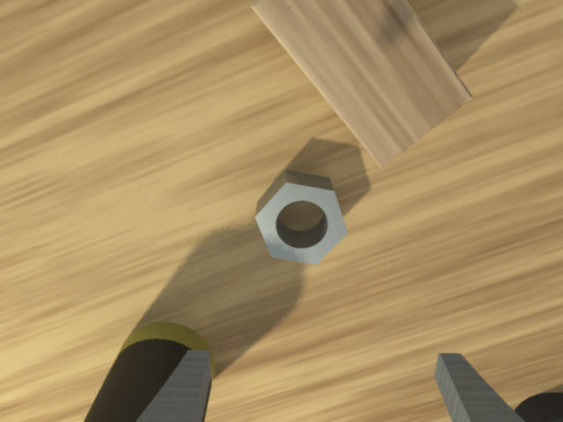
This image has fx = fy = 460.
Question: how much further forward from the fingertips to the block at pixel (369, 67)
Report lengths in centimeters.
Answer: The block at pixel (369, 67) is 9 centimeters ahead.

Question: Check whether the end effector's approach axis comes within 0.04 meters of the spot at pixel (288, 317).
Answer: no

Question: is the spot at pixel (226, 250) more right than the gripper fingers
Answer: no

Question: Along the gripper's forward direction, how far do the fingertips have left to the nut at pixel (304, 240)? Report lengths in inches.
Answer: 4 inches.

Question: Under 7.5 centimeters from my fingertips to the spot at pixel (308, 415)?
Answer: no

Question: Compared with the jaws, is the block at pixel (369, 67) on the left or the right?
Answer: Right, no doubt.

